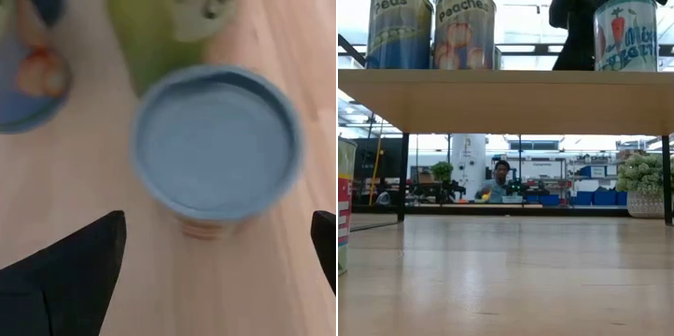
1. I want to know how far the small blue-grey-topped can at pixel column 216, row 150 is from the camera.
11.5 cm.
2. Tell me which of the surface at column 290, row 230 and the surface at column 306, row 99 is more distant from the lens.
The surface at column 306, row 99.
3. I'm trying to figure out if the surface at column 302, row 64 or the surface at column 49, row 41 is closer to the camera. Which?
The surface at column 49, row 41.
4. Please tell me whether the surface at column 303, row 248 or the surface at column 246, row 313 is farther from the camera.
The surface at column 303, row 248.
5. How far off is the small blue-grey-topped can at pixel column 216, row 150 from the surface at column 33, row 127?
11.6 cm.
